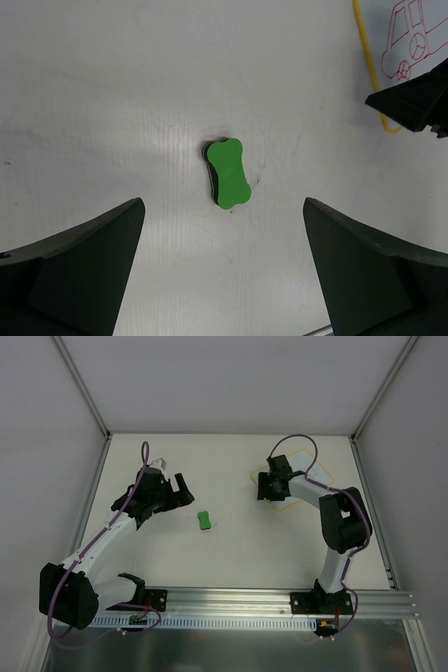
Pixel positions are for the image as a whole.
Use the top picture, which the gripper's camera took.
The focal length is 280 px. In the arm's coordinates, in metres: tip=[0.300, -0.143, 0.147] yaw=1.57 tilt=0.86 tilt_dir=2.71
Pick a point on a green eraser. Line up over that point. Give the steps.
Green eraser: at (227, 172)
Where the gripper would land: (163, 173)
Offset right in the image ≈ 0.065 m
Offset up in the image ≈ -0.001 m
Image right, in the arm's axes = (cos(yaw), sin(yaw)) = (cos(1.57), sin(1.57)) = (0.001, 1.000)
Image up, in the arm's axes = (-sin(yaw), cos(yaw)) = (-1.000, 0.001)
Move = offset right × image right + offset up × image up = 0.065 × (0.001, 1.000) + (-0.001) × (-1.000, 0.001) = (0.001, 0.065) m
Target = tip + move = (0.300, -0.143) + (0.001, 0.065) = (0.301, -0.078) m
Distance to move = √(0.001² + 0.065²) = 0.065 m
Lined up already (within 0.02 m)? 0.065 ≥ 0.02, so no
